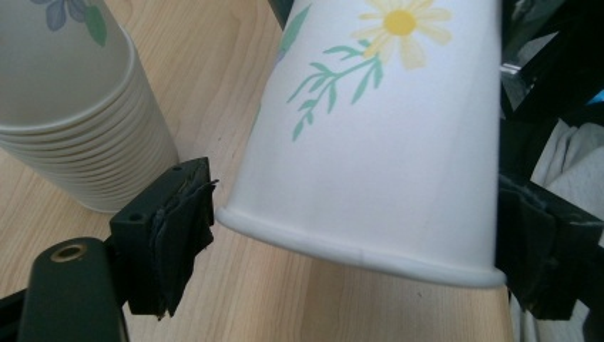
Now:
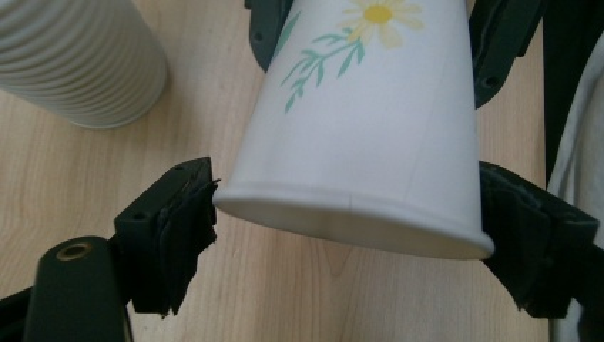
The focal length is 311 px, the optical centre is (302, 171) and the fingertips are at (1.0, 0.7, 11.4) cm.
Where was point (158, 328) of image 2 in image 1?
out of view
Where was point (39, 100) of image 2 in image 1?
[58, 178]
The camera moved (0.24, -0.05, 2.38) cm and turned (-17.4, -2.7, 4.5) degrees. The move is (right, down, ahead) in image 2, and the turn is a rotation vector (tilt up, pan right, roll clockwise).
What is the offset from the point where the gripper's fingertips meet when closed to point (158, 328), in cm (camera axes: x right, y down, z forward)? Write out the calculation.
Match in image 1: out of view, so can't triangulate
Depth ≈ 16.4 cm
Right of the camera = (x − centre x) × depth ÷ focal length = (158 − 302) × 16.4 ÷ 311 = -7.6 cm
Down from the camera = (y − centre y) × depth ÷ focal length = (328 − 171) × 16.4 ÷ 311 = 8.3 cm
From the fingertips = (right, down, depth) − fingertips = (-7.6, 8.3, 16.4) − (1.0, 0.7, 11.4) = (-8.6, 7.6, 5.0) cm
Between the fingers? no
